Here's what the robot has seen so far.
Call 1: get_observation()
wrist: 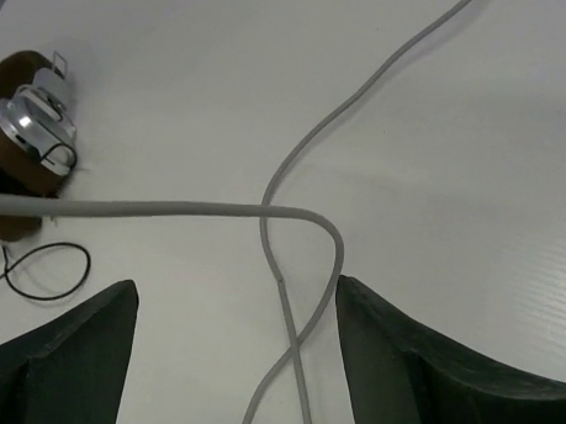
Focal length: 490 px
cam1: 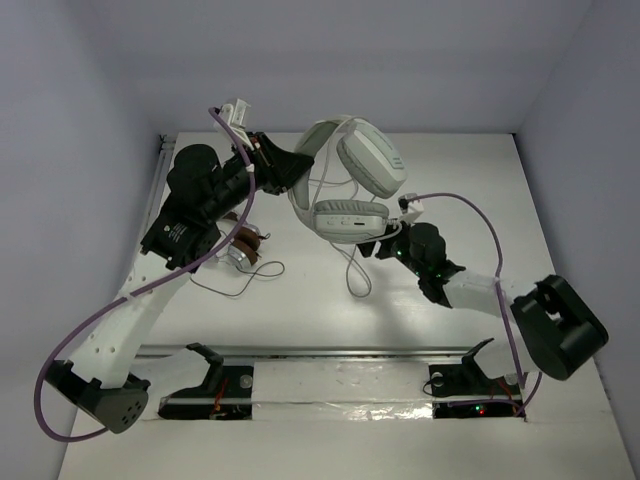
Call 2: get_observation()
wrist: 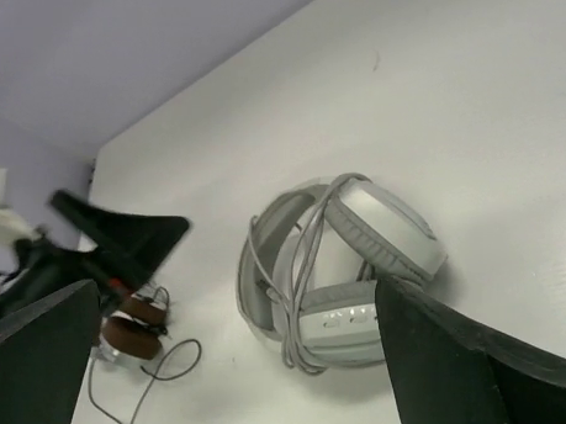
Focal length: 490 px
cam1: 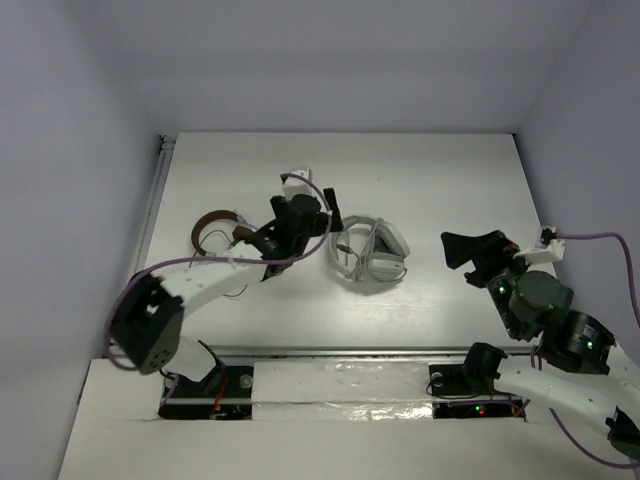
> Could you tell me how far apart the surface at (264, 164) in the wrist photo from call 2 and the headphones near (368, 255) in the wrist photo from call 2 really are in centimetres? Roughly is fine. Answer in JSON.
{"result_cm": 29}
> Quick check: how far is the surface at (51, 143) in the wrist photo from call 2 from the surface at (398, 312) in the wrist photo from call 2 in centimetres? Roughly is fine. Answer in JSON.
{"result_cm": 103}
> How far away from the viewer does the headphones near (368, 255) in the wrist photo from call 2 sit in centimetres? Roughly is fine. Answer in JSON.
{"result_cm": 39}
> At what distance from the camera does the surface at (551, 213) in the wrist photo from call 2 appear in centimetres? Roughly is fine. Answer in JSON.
{"result_cm": 40}
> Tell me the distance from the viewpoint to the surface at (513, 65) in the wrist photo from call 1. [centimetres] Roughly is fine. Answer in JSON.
{"result_cm": 26}
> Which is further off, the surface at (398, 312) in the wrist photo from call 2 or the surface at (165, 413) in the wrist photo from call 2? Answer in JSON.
{"result": "surface at (165, 413) in the wrist photo from call 2"}
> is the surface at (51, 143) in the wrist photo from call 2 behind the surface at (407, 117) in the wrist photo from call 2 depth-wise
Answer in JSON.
{"result": true}
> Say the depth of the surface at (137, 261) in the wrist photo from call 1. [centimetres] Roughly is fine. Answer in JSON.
{"result_cm": 33}
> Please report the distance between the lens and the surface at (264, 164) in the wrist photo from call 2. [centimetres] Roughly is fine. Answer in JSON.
{"result_cm": 65}
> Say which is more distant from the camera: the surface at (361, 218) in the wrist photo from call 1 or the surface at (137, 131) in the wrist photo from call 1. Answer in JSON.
{"result": "surface at (137, 131) in the wrist photo from call 1"}
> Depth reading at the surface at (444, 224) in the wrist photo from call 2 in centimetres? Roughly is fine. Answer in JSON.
{"result_cm": 45}
